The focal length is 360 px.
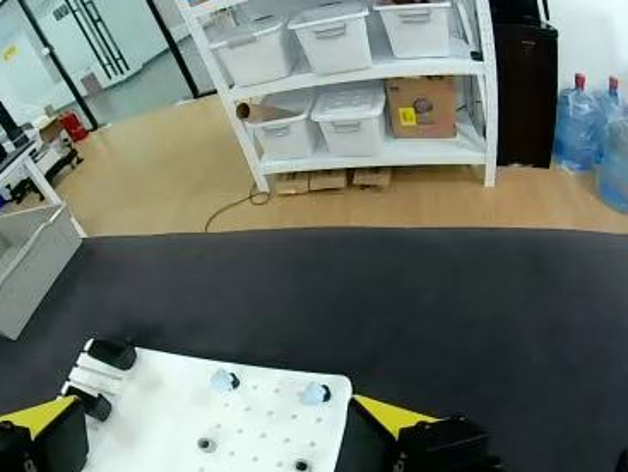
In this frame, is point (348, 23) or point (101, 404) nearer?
point (101, 404)

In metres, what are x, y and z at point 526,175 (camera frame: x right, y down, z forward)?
(1.078, -0.322, 1.572)

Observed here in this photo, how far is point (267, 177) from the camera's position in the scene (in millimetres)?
1946

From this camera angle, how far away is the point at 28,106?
11.560ft

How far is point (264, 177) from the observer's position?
1.85m

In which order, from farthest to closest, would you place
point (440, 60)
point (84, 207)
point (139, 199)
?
point (84, 207), point (139, 199), point (440, 60)

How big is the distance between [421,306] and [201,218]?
1.70 meters

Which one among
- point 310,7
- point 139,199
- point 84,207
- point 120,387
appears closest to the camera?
point 120,387

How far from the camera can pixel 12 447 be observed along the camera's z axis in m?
0.05

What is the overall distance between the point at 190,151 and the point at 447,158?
5.971 ft

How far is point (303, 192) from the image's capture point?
5.932 feet

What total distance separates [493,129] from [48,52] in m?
4.45

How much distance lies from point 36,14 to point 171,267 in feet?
14.60

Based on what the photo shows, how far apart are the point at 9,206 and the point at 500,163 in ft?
13.76

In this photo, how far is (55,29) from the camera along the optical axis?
2838mm

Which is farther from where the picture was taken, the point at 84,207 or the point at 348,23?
the point at 84,207

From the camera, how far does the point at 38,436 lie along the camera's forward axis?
57 mm

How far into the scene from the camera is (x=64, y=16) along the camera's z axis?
2.73 meters

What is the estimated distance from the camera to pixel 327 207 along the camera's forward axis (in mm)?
1689

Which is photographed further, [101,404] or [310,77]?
[310,77]

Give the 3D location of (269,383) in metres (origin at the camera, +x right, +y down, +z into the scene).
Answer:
(-0.033, 0.121, 0.278)

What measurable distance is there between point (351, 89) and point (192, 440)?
1.66 meters

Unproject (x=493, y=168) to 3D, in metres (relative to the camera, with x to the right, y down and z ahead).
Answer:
(0.843, -0.322, 1.512)
